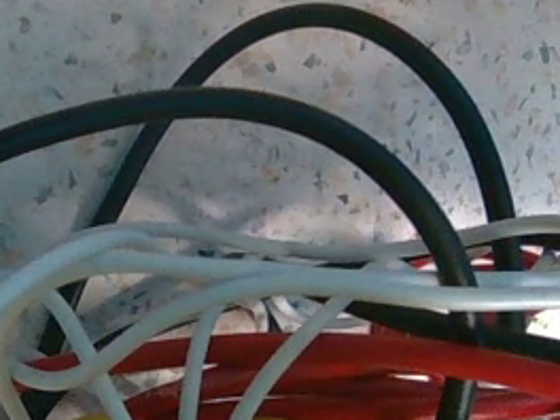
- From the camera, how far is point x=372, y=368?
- Estimated at 10.0 cm.
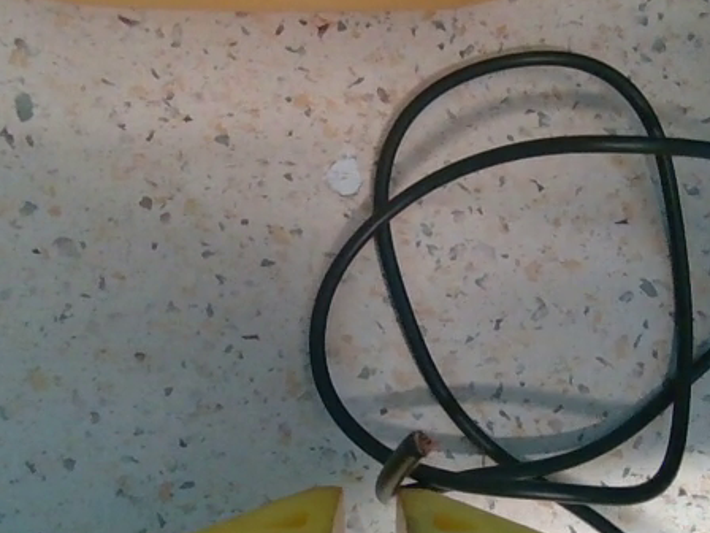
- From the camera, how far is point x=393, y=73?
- Estimated at 13.4 cm.
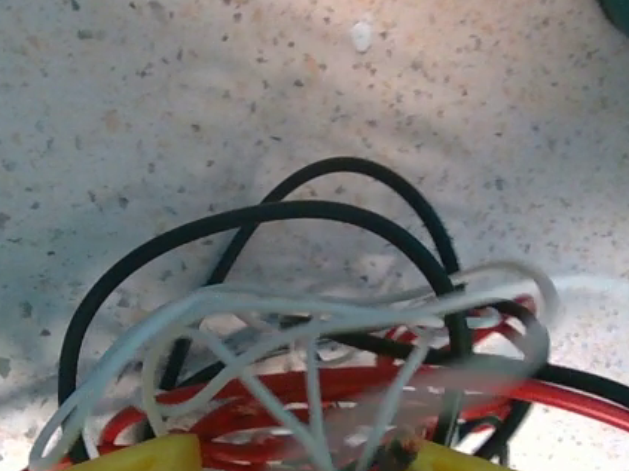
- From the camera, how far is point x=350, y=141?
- Estimated at 15.6 cm.
